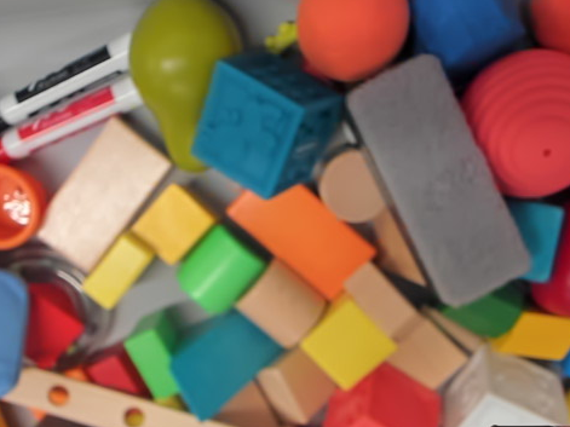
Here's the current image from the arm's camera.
**Does moving the plain wooden block seen at (120,168) to the image centre require decreasing its x-coordinate?**
no

**Which side of the plain wooden block seen at (120,168) needs a block so the orange block seen at (292,223) can't slide sideways into it, right or left, from the camera's view?**
right

